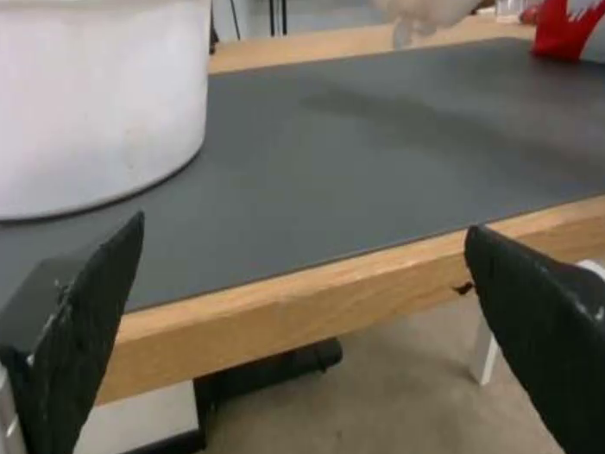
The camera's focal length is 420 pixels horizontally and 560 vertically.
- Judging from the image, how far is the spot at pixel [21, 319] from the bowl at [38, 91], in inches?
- About 6.4 in.
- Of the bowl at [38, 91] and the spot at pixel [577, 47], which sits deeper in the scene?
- The spot at pixel [577, 47].
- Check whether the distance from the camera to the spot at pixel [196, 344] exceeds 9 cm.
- Yes.
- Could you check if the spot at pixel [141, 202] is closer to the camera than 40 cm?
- Yes.
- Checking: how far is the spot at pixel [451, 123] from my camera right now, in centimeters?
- About 37.6 cm.
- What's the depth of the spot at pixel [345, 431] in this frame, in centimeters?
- About 111.6 cm.
